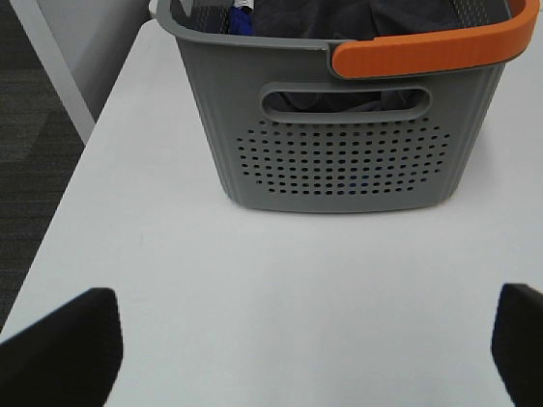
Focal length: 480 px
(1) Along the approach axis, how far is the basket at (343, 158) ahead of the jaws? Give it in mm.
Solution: About 267 mm.
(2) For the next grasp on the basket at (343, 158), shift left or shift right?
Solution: Right.
